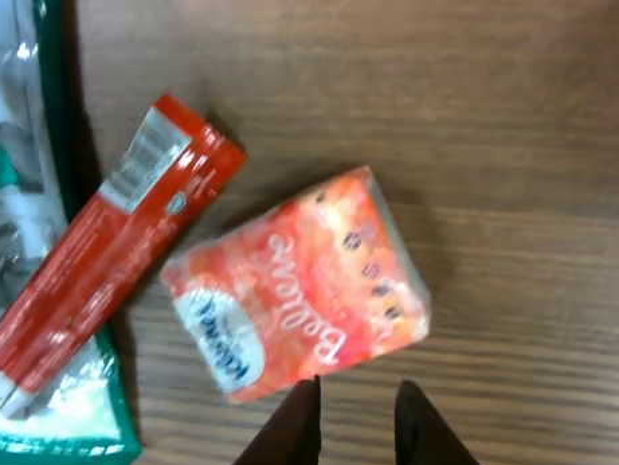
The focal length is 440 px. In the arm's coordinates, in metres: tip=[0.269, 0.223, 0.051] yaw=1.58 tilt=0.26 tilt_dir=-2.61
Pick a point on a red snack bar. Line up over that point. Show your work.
Red snack bar: pixel (108, 256)
Spot straight below the gripper: (371, 342)
Gap right in the picture ≈ -0.093 m
Gap up in the picture ≈ 0.018 m
Picture right, in the arm's axes = (cos(yaw), sin(yaw)) = (cos(1.58), sin(1.58)) = (-0.009, 1.000)
Picture up, in the arm's axes = (-sin(yaw), cos(yaw)) = (-1.000, -0.009)
Move = gap right × picture right + gap up × picture up = -0.093 × (-0.009, 1.000) + 0.018 × (-1.000, -0.009) = (-0.017, -0.093) m
Target = tip + move = (0.269, 0.223) + (-0.017, -0.093) = (0.252, 0.130) m
Length of the move = √((-0.017)² + (-0.093)²) = 0.095 m
Lined up to begin with (within 0.02 m)? 0.095 ≥ 0.02, so no
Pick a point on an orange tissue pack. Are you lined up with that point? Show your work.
Orange tissue pack: pixel (301, 284)
Spot straight below the gripper: (371, 342)
Gap right in the picture ≈ -0.021 m
Gap up in the picture ≈ 0.016 m
Picture right, in the arm's axes = (cos(yaw), sin(yaw)) = (cos(1.58), sin(1.58)) = (-0.009, 1.000)
Picture up, in the arm's axes = (-sin(yaw), cos(yaw)) = (-1.000, -0.009)
Move = gap right × picture right + gap up × picture up = -0.021 × (-0.009, 1.000) + 0.016 × (-1.000, -0.009) = (-0.016, -0.021) m
Target = tip + move = (0.269, 0.223) + (-0.016, -0.021) = (0.253, 0.202) m
Length of the move = √((-0.016)² + (-0.021)²) = 0.026 m
Lined up (within 0.02 m)? 0.026 ≥ 0.02, so no
